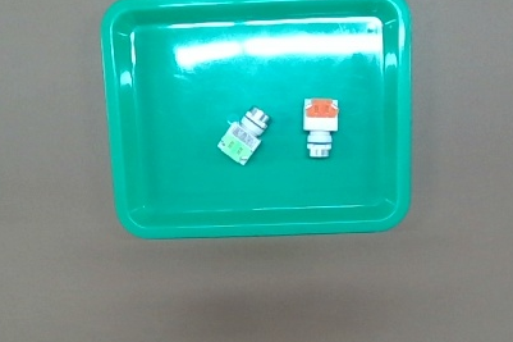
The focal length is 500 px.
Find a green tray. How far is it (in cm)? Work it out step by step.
Position in the image: (126, 119)
Edges: (109, 118), (411, 107)
Apparent span = √((411 − 109)² + (118 − 107)²) = 302 px
Physical span ≈ 33.0 cm
Distance from the camera = focal length × physical span ÷ apparent span = 500 × 33.0 ÷ 302 = 54.6 cm
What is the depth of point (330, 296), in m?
0.60
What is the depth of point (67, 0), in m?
0.55
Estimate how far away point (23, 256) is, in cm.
60.0
